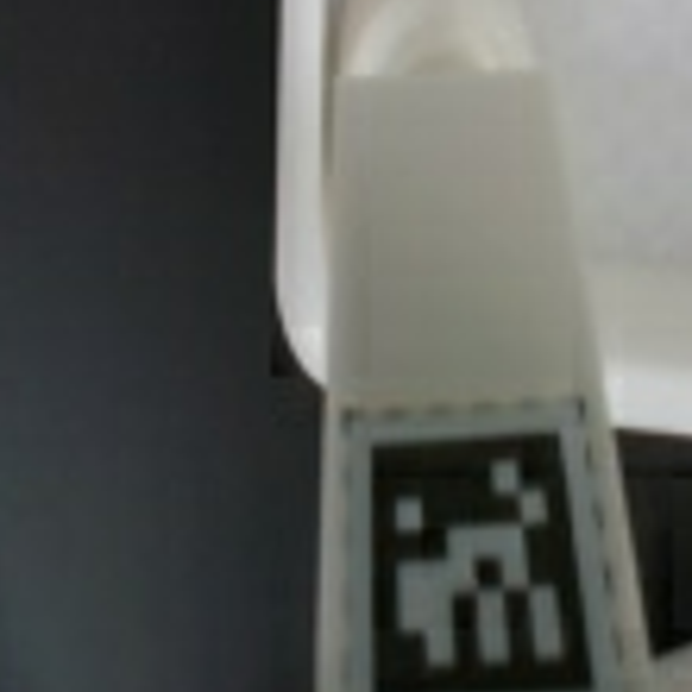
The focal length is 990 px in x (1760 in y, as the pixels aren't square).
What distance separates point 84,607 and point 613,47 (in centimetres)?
12.5

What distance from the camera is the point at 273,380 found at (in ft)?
0.65

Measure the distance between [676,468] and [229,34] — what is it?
102 mm

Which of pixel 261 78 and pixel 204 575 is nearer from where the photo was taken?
pixel 261 78

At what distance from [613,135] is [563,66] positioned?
1.3cm

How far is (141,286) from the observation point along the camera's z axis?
194 mm

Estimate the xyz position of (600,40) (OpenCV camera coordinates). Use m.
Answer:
(0.046, -0.031, 0.177)

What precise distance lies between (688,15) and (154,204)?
0.329ft

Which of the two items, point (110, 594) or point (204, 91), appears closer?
point (204, 91)

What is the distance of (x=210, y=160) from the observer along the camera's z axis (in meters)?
0.19

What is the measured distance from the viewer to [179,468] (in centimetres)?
20.4

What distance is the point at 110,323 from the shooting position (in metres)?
0.20

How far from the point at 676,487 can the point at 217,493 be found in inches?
3.75

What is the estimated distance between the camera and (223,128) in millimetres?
185

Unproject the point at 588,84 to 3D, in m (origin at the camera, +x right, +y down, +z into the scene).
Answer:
(0.044, -0.027, 0.179)

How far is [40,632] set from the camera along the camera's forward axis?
0.21 m

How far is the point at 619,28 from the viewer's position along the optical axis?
17.6 cm

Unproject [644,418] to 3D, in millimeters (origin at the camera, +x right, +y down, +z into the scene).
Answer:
(56, 8, 182)

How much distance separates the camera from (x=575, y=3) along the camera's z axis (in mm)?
175

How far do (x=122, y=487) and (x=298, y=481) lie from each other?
35 mm

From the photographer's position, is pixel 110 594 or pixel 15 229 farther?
pixel 110 594
